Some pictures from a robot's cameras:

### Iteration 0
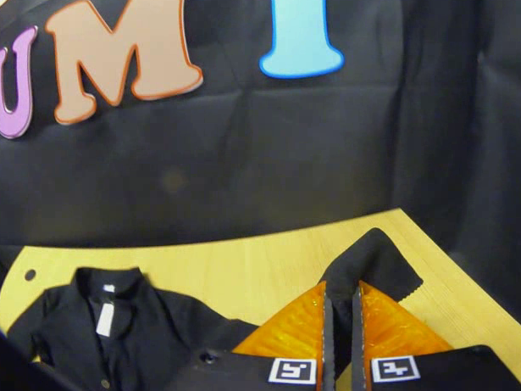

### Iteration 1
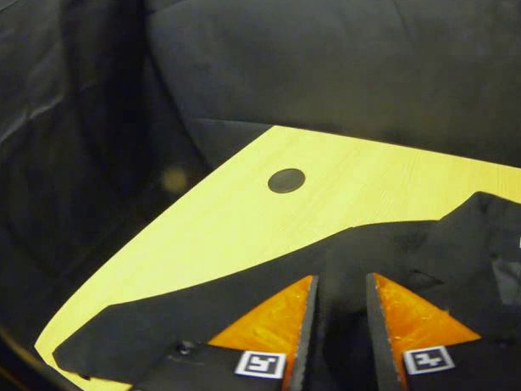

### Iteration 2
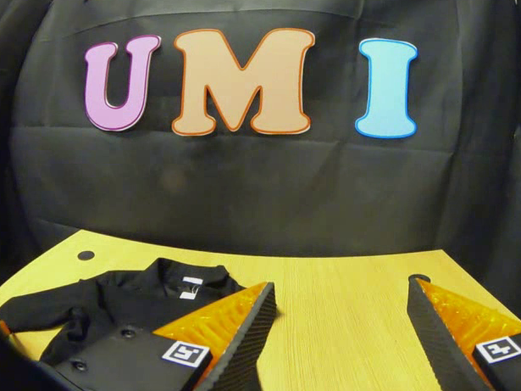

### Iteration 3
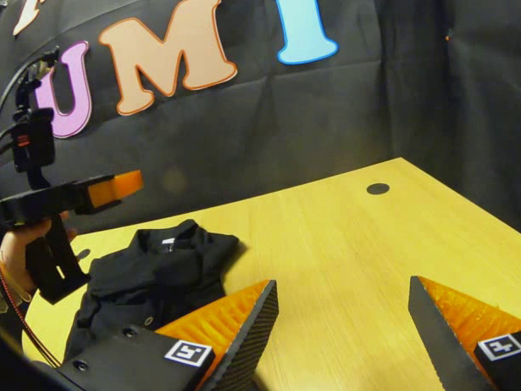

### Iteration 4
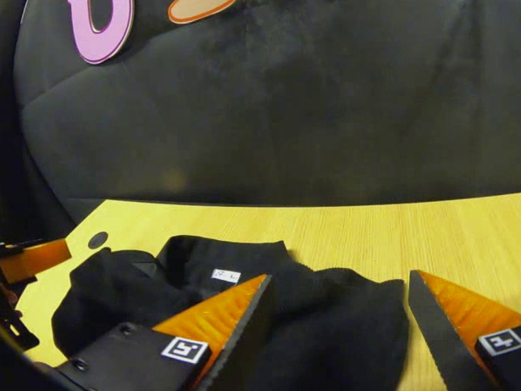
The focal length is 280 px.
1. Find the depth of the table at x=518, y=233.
20.6 cm.
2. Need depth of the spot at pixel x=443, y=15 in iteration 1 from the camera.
23.5 cm.
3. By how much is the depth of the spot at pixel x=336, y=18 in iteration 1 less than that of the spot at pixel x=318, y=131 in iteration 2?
30.2 cm.
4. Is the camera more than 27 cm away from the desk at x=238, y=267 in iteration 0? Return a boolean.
True
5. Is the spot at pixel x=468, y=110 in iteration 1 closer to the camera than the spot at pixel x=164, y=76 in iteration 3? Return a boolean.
True
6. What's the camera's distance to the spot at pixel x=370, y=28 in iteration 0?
43.8 cm.
